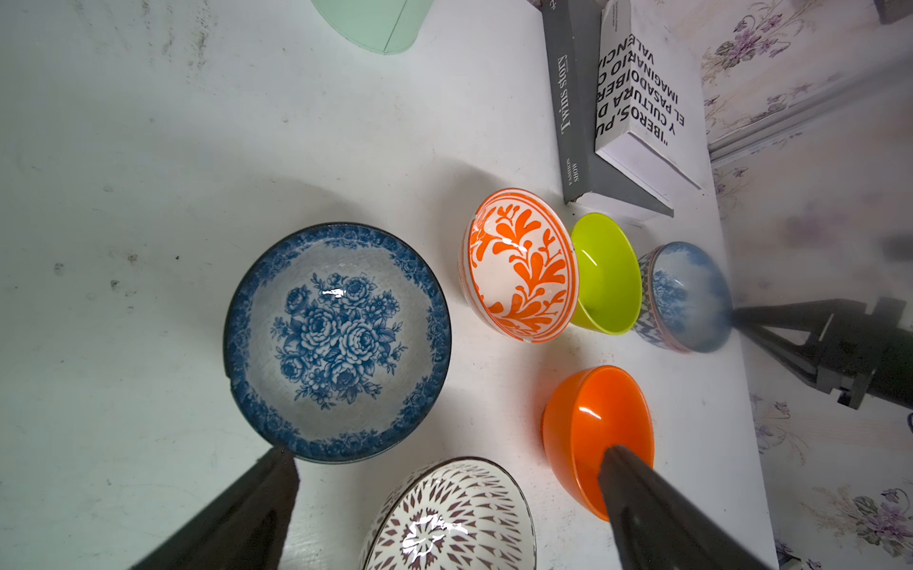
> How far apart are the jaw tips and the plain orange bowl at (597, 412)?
26.5 centimetres
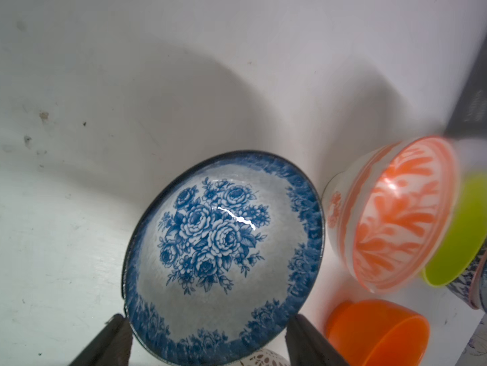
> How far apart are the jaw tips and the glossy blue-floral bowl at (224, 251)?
7.6 centimetres
